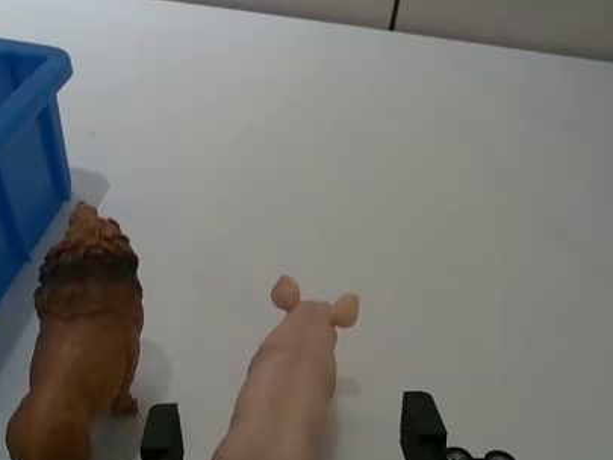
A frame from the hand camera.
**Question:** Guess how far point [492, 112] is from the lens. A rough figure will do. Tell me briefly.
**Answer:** Close to 42 cm.

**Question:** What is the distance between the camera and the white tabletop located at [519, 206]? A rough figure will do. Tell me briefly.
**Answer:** It's roughly 34 cm from the lens.

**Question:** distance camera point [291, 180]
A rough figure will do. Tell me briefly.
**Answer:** That's 34 cm.

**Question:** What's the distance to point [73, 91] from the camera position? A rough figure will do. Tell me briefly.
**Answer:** 39 cm.

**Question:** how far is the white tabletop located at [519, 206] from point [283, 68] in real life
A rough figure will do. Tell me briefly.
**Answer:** Approximately 20 cm.

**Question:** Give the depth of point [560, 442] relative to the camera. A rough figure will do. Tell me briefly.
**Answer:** The depth is 23 cm.

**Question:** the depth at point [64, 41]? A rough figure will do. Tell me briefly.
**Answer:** Approximately 44 cm.

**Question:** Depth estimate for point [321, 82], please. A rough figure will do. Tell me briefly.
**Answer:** Its depth is about 43 cm.

